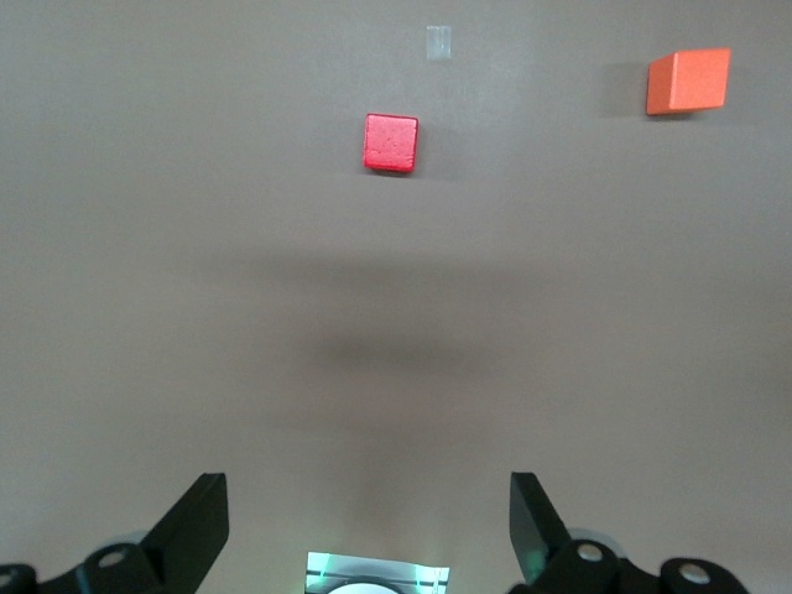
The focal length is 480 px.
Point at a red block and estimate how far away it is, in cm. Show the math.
Pixel: (391, 135)
Edges: (388, 169), (392, 115)
Size in pixels = sqrt((392 - 388)**2 + (169 - 115)**2) = 54 px
True size ~ 5.0 cm
Distance = focal length * true size / size in pixels = 480 * 5.0 / 54 = 44.4 cm
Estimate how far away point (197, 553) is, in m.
0.128
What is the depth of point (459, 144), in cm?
49.7
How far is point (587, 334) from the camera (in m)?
0.552
